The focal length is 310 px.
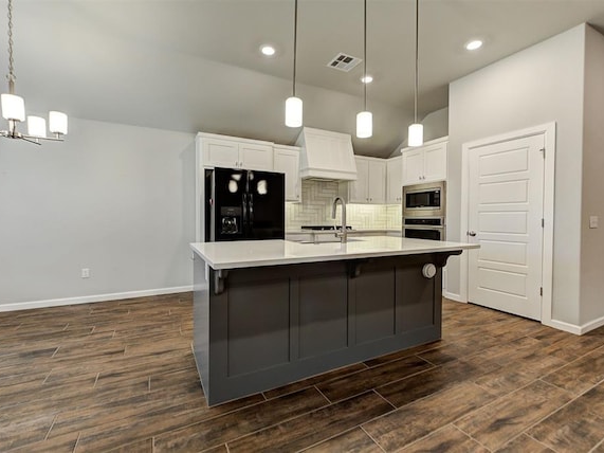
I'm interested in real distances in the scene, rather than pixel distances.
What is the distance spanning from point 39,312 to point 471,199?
211 inches

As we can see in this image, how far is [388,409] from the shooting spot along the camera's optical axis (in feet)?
5.74

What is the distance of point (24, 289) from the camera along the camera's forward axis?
12.3ft

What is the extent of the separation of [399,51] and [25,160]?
455cm

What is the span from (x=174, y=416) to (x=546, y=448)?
1.90m

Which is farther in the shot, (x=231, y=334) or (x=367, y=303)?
(x=367, y=303)

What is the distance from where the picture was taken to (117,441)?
1509 mm

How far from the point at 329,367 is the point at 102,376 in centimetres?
159

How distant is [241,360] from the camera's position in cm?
189

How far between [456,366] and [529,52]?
328 cm

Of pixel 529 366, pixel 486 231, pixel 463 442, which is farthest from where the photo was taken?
pixel 486 231

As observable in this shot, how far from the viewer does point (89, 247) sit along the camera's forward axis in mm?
4066

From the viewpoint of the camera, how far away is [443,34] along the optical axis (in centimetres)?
301

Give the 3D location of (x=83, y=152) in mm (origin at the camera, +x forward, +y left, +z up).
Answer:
(4008, 2850, 956)

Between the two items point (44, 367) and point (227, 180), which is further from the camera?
point (227, 180)

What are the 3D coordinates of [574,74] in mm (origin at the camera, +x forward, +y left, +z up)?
(2860, -2584, 1437)

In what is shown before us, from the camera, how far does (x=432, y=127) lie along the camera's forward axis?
5115 millimetres

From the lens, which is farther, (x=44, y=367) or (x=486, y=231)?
(x=486, y=231)

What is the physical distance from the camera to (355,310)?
2.28m

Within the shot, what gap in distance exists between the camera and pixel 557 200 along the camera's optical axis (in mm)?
2993

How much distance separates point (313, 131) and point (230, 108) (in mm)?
1391

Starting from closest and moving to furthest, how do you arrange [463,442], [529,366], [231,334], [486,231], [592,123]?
[463,442], [231,334], [529,366], [592,123], [486,231]

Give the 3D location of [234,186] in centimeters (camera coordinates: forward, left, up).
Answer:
(414, 92, 54)
